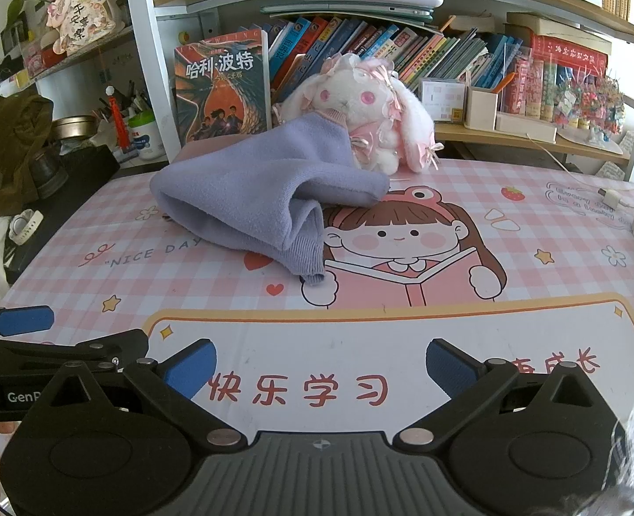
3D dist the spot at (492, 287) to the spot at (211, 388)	264 mm
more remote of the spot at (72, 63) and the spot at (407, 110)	the spot at (72, 63)
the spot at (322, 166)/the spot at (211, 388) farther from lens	the spot at (322, 166)
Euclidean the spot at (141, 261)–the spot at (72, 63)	711 mm
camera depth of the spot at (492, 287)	280 mm
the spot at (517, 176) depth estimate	443 mm
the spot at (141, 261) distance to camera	361 mm
